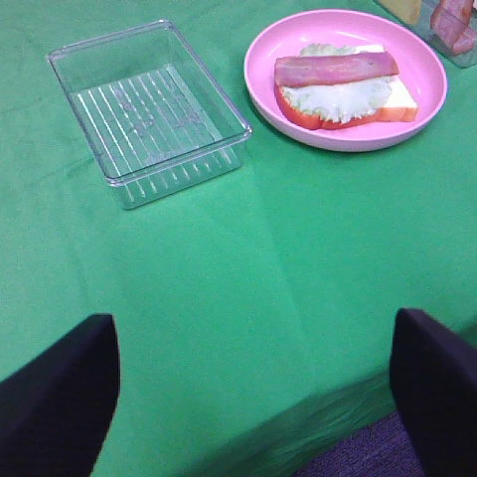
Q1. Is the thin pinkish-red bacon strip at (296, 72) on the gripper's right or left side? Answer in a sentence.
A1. That's right.

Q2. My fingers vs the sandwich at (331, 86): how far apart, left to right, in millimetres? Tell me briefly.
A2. Something like 86 mm to the right.

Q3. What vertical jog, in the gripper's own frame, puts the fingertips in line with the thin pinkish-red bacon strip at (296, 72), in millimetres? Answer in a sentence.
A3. The thin pinkish-red bacon strip at (296, 72) is 32 mm up.

